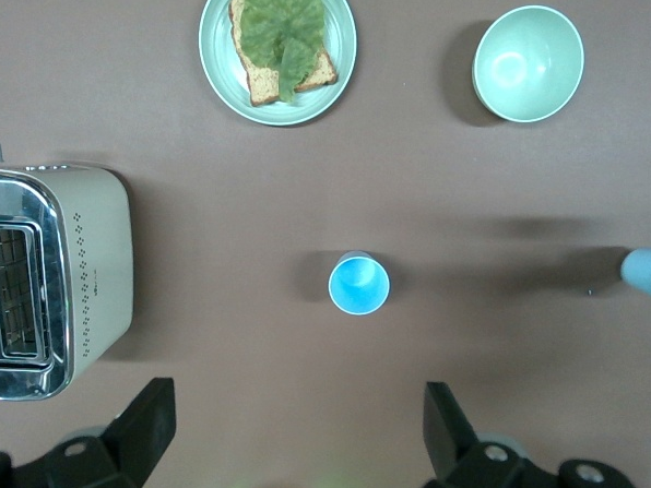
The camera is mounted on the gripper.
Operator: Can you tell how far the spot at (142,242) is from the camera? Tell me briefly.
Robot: Around 608 mm.
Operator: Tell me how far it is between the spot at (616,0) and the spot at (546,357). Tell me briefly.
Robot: They're about 508 mm apart.
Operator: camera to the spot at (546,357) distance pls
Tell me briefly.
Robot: 654 mm or so.
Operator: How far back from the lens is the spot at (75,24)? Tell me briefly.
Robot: Roughly 547 mm from the viewpoint.
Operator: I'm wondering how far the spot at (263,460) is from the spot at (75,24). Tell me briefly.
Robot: I'd say 690 mm.
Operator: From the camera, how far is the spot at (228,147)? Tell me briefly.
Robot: 582 mm or so.
